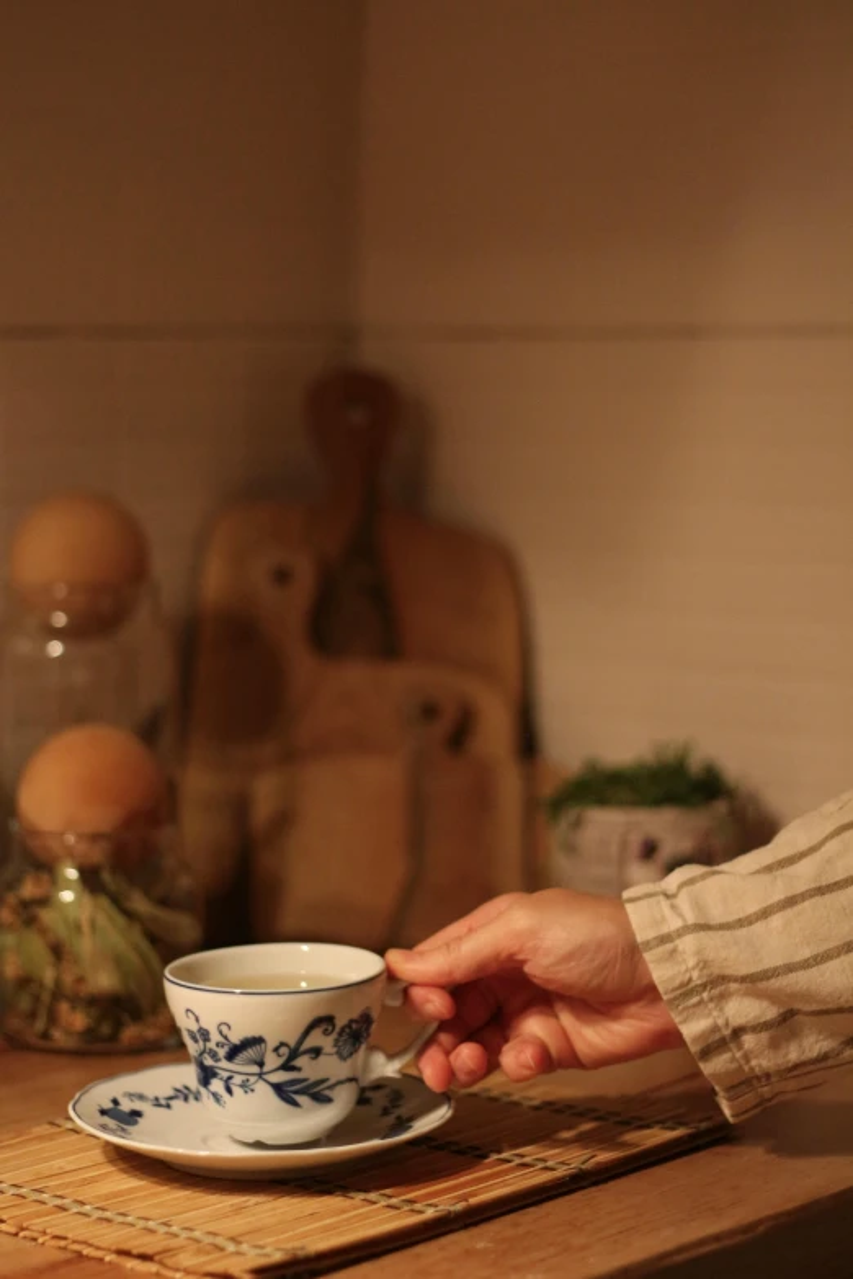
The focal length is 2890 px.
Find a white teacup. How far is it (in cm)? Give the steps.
Location: (281, 1033)
Edge pixels: (174, 1016), (415, 1052)
Span in pixels = sqrt((415 - 174)^2 + (1052 - 1016)^2) = 244 px
Actual span ≈ 9.4 cm
Distance from the camera = focal length * actual span / span in pixels = 2890 * 9.4 / 244 = 111.3 cm
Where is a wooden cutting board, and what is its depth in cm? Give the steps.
Location: (355, 698)
Edge pixels: (340, 374), (365, 943)
Span in pixels = sqrt((365 - 340)^2 + (943 - 374)^2) = 570 px
Actual span ≈ 32.3 cm
Distance from the camera = focal length * actual span / span in pixels = 2890 * 32.3 / 570 = 163.8 cm
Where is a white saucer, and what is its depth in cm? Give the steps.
Location: (216, 1154)
Edge pixels: (72, 1118), (448, 1118)
Span in pixels = 448 - 72 = 376 px
Actual span ≈ 14.9 cm
Distance from the camera = focal length * actual span / span in pixels = 2890 * 14.9 / 376 = 114.5 cm
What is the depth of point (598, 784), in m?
1.536
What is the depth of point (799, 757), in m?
1.539
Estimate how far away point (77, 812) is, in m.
1.338
